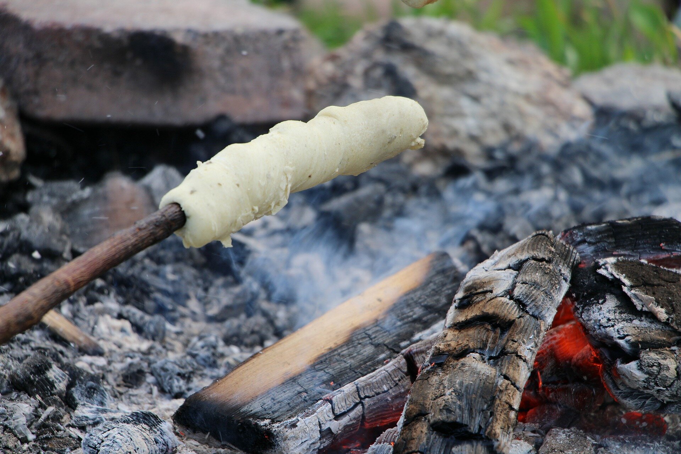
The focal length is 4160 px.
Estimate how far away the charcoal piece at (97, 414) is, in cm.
240.4
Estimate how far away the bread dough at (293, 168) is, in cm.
236.3
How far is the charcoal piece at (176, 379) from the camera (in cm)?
246.2
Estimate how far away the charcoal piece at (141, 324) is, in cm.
251.6
